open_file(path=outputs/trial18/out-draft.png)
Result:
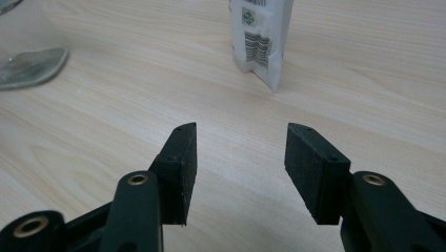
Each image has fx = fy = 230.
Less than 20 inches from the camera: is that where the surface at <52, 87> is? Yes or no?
yes
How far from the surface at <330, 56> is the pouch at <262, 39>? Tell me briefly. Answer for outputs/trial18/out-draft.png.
I'd say 3.7 inches.
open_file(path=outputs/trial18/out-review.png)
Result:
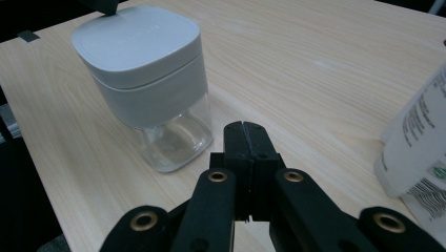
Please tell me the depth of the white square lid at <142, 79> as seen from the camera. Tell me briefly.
I'd estimate 5.2 inches.
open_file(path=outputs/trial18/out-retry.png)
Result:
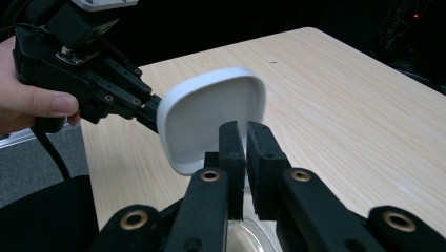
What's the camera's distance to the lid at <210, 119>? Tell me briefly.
That's 5.9 inches.
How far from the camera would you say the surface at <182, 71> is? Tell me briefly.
Roughly 17.7 inches from the viewpoint.
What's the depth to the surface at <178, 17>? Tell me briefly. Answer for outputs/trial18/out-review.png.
Approximately 6.4 inches.
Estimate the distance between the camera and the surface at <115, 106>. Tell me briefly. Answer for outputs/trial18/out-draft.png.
It's about 7.8 inches away.
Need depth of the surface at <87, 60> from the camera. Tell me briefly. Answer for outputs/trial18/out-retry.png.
7.2 inches, roughly.
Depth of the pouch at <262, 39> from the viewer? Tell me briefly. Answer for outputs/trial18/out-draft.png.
Close to 6.7 inches.
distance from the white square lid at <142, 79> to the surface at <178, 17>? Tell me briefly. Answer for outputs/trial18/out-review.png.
About 2.4 inches apart.
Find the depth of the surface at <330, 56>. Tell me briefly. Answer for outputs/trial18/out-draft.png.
Estimated at 8.9 inches.
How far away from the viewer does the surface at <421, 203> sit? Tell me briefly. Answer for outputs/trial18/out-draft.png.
Roughly 5.2 inches.
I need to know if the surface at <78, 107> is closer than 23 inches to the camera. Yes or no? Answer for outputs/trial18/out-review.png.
yes
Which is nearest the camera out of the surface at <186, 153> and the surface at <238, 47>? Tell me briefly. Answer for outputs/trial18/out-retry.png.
the surface at <186, 153>
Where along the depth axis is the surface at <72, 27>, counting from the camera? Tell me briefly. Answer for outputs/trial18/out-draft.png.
Maybe 11.6 inches.
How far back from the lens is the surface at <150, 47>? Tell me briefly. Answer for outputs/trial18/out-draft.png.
10.0 inches or so.
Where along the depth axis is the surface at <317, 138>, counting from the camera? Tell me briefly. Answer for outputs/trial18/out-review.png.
The camera is 9.1 inches from the surface at <317, 138>.
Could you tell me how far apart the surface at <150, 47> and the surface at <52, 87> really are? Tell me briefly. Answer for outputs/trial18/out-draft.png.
Looks like 4.1 inches.
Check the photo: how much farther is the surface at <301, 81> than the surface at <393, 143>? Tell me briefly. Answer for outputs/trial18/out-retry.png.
Roughly 4.0 inches farther from the camera.
